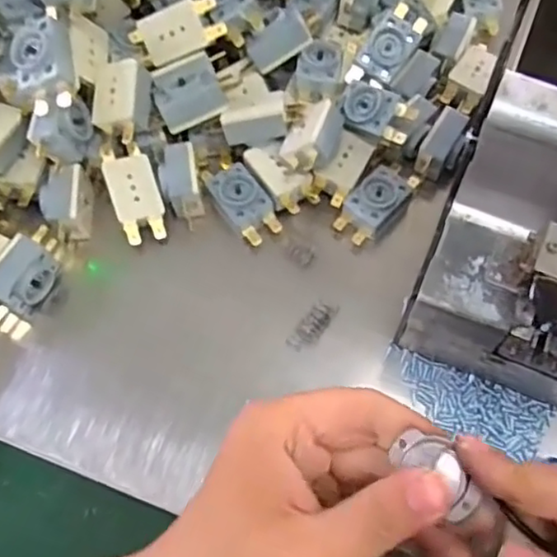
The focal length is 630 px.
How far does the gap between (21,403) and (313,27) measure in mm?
281

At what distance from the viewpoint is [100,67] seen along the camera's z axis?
0.388 m

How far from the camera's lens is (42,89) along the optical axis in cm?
36.5

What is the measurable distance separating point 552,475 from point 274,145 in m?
0.257

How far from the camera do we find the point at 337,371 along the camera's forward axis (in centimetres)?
35.0

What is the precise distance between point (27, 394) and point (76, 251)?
0.089 m

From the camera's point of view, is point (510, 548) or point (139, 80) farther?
point (139, 80)

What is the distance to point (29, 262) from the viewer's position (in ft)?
1.192

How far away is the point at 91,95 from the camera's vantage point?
387mm

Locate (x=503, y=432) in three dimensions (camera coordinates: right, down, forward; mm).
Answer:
(122, 84, 329)

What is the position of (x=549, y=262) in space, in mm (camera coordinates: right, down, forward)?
(116, -7, 260)

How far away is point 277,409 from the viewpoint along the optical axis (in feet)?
0.765

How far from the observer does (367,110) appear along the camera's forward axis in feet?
1.228

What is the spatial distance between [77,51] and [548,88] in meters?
0.263

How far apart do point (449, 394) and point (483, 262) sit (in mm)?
90

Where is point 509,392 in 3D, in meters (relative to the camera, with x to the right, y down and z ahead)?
(0.128, 0.063, 0.337)

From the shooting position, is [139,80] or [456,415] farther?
[139,80]

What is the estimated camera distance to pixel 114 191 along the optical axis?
0.377 m

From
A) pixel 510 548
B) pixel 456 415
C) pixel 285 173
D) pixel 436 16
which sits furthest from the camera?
pixel 436 16

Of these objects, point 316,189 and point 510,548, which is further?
point 316,189

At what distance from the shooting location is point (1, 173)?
0.384 meters

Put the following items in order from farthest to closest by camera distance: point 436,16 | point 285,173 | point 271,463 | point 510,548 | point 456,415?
1. point 436,16
2. point 285,173
3. point 456,415
4. point 271,463
5. point 510,548

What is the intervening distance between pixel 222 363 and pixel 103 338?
0.072 meters
